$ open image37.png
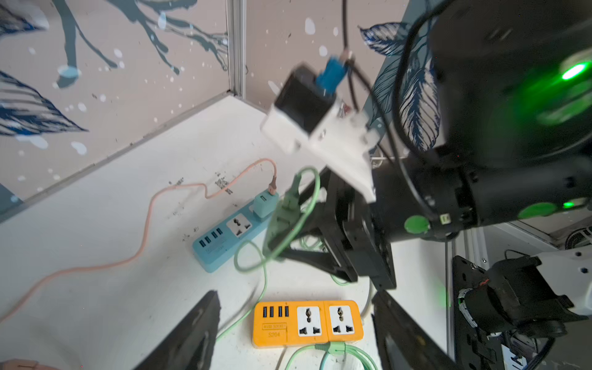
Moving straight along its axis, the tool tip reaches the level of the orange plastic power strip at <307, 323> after 11.7 cm.
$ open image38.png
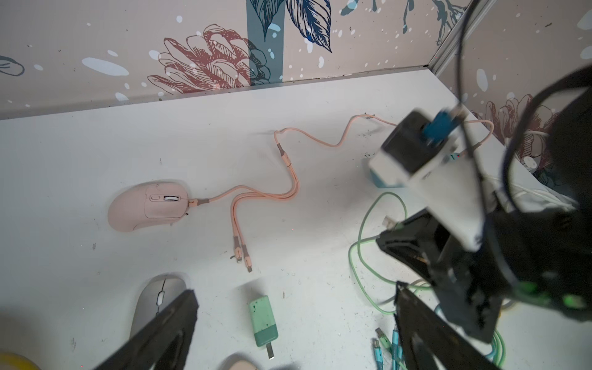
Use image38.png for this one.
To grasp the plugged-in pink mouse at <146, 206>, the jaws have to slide left.
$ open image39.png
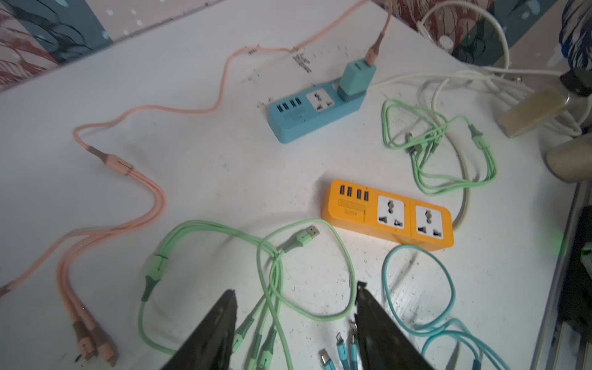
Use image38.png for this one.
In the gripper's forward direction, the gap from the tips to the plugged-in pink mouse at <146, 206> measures 18.7 cm.
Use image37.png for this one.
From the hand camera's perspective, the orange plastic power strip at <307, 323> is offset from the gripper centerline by 21.6 cm down.
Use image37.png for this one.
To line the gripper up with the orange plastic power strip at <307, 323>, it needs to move 1.9 cm right.
